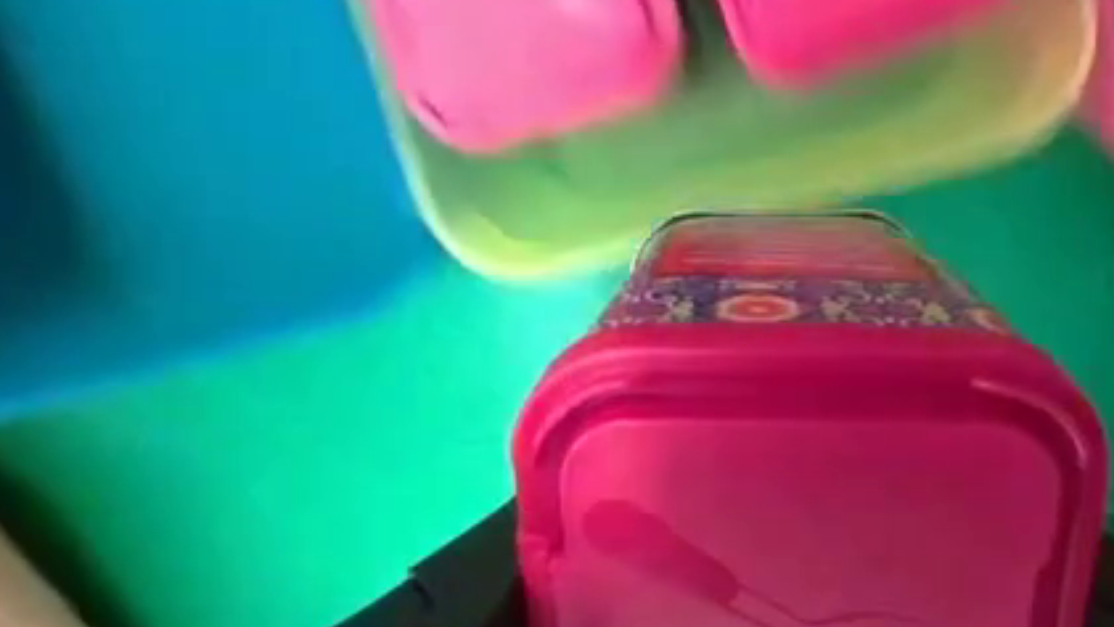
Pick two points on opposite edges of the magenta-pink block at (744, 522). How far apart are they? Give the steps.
Physical span ≈ 4.5 cm
Edge pixels: (517, 522), (1102, 522)
Span in pixels = 1102 - 517 = 585 px
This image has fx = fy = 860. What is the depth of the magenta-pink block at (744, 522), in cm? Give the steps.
Depth = focal length * physical span / span in pixels = 860 * 4.5 / 585 = 6.6 cm
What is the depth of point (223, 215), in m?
0.23
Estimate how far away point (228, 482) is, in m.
0.26
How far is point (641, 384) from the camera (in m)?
0.06
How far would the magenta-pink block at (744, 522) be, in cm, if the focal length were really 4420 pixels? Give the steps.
Depth = focal length * physical span / span in pixels = 4420 * 4.5 / 585 = 34.0 cm
